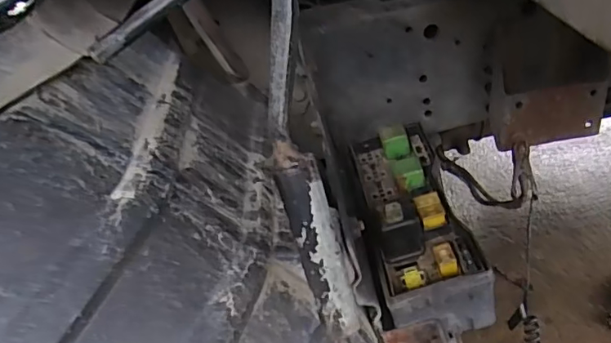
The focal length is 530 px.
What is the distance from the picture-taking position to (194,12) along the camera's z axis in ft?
1.141

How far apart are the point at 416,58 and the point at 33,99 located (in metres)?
0.457

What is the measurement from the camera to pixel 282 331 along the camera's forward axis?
0.329m

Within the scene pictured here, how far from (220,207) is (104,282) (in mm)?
91

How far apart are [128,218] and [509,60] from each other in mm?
521

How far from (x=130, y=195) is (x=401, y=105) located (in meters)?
0.458

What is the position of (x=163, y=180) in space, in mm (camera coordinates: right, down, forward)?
(-74, 6, 314)

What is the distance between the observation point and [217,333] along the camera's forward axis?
0.293 metres

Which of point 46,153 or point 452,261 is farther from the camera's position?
point 452,261

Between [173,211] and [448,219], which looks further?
[448,219]

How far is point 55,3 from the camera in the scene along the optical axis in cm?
35.5

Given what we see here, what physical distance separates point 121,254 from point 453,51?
0.508 m

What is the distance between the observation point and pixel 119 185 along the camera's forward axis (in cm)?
29.7

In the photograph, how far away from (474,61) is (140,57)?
42.4cm

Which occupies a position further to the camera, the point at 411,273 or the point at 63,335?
the point at 411,273

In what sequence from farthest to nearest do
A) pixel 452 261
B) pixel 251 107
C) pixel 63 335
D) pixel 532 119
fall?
pixel 532 119, pixel 251 107, pixel 452 261, pixel 63 335

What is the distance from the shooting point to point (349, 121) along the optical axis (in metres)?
0.693

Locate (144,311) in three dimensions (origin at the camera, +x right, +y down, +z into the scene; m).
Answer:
(-0.076, 0.070, 0.278)

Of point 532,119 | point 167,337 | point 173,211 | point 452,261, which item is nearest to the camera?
point 167,337

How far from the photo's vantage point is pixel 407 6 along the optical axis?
62.8cm

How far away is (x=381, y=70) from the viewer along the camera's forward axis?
0.666 m

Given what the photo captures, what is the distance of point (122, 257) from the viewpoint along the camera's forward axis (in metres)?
0.278

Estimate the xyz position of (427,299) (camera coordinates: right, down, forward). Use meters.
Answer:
(0.094, 0.098, 0.392)
